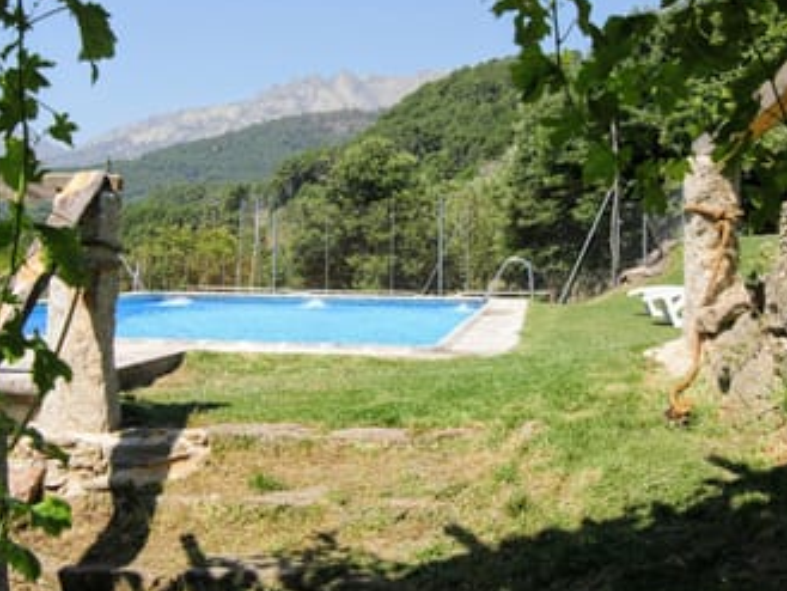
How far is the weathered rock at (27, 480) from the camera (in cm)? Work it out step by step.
Opposite edges: (27, 459), (27, 502)
True span ≈ 23.7 cm
Span in the image = 502 − 459 = 43 px
Focal length ≈ 990 px
Distance = focal length × true span / span in the image = 990 × 23.7 / 43 = 545.7 cm
